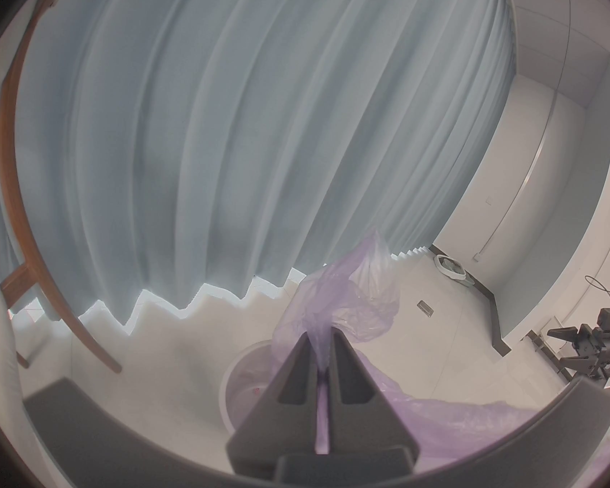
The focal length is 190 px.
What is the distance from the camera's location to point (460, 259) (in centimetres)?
181.3

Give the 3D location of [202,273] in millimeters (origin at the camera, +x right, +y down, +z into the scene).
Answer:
(-351, 102, 598)

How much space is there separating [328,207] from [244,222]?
12.79 inches

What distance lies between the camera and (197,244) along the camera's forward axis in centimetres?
49.2

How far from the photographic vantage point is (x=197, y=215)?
430mm

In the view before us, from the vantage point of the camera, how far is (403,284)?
1.18 metres

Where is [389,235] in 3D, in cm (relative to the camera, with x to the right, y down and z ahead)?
(52.7, -5.1, 110.5)

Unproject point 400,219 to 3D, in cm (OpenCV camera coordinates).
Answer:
(58.6, -14.9, 105.1)

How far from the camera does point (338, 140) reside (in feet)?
1.50

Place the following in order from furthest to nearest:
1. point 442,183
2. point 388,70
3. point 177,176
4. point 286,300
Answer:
point 442,183 > point 286,300 > point 388,70 > point 177,176

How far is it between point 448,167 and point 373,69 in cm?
105.3

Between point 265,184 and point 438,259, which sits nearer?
point 265,184

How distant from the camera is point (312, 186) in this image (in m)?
0.54

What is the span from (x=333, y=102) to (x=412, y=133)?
44.3cm

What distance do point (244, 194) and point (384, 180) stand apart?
587 millimetres

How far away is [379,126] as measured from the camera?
52.5cm

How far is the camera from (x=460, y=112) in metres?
0.70

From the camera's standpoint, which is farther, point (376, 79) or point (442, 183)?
point (442, 183)

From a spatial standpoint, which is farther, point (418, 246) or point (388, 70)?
point (418, 246)

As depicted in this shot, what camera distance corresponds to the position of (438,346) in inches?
30.28

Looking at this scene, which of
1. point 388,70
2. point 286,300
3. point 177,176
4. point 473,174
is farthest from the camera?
point 473,174

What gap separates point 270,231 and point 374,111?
0.54 m

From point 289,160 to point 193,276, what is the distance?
455 mm
